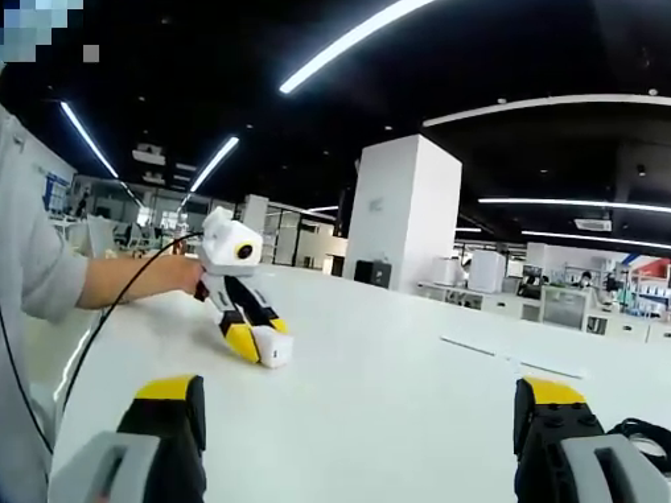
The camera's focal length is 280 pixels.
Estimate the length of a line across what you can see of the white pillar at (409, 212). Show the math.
Physical span ≈ 147.3 cm
Edge pixels: (353, 204), (456, 220)
Span in pixels = sqrt((456 - 353)^2 + (220 - 204)^2) = 104 px
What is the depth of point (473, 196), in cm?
497.4
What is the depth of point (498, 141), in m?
3.094
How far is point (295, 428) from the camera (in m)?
0.182
